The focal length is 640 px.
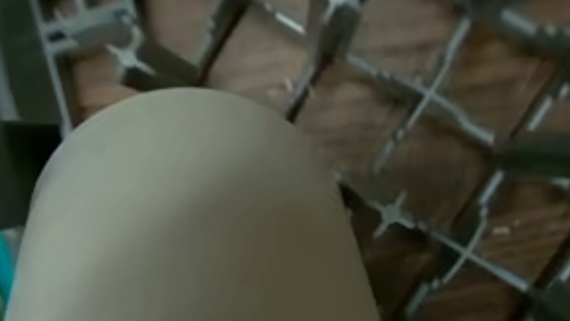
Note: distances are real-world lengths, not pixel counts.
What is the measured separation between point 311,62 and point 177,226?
0.157m

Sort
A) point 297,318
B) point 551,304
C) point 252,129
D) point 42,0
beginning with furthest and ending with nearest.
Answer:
point 42,0 → point 551,304 → point 252,129 → point 297,318

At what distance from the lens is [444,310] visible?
24.6 cm

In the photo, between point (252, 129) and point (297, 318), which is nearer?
point (297, 318)

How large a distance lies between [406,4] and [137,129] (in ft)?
0.542

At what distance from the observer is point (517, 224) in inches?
9.74

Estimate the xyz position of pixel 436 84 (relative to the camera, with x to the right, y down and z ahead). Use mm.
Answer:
(46, -23, 212)

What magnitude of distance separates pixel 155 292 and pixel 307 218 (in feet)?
0.095

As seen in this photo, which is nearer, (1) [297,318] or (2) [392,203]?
(1) [297,318]

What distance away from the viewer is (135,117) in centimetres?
10.4

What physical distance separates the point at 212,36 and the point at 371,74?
0.059m

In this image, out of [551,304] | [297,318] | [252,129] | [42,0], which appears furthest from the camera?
[42,0]

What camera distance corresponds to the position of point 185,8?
0.806 feet

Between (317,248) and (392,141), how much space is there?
14.2 centimetres

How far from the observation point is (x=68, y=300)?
0.256 ft

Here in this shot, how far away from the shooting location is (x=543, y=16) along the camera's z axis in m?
0.243

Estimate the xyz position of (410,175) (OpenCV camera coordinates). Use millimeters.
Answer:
(46, 6, 247)

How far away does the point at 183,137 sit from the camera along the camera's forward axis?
0.324ft

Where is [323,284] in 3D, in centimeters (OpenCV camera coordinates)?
(0.5, 1.7, 8.7)

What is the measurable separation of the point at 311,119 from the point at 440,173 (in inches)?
2.01

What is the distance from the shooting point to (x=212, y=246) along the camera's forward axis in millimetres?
82

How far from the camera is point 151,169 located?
93 millimetres
